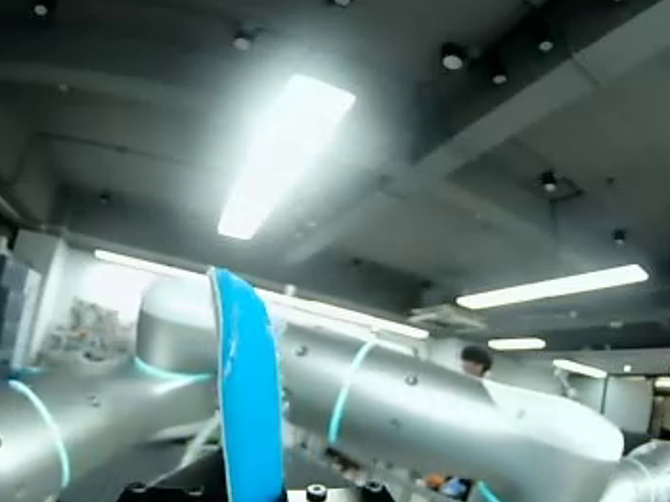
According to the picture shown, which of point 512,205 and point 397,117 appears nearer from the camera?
point 397,117

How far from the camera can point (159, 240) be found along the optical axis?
442.4 centimetres

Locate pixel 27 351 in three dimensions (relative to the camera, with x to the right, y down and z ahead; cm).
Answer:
(-350.2, 108.3, 357.0)

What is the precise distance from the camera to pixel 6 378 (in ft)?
4.236

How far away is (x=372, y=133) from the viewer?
9.182 ft

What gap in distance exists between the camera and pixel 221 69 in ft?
8.020

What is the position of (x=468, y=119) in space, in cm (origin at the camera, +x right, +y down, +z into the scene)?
(75.9, -73.4, 209.8)

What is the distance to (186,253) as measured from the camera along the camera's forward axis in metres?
4.486

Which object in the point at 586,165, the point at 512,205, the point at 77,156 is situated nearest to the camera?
the point at 586,165

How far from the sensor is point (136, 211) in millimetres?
4433

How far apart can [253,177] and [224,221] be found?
2.839ft

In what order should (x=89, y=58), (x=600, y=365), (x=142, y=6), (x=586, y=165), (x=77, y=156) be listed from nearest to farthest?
1. (x=142, y=6)
2. (x=89, y=58)
3. (x=586, y=165)
4. (x=77, y=156)
5. (x=600, y=365)

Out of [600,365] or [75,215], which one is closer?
[75,215]

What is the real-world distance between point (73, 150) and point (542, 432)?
4284 millimetres

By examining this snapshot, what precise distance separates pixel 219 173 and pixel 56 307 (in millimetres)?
2711

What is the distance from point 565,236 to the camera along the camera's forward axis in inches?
124.77

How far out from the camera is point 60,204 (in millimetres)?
4131

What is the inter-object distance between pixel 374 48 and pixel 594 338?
5239 mm

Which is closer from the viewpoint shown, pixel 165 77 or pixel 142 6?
pixel 142 6

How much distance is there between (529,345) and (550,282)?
230.0cm

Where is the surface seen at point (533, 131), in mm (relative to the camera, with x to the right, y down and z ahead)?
(1341, -816, 2394)

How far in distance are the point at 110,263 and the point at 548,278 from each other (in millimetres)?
4939

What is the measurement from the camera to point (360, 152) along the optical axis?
9.600 feet
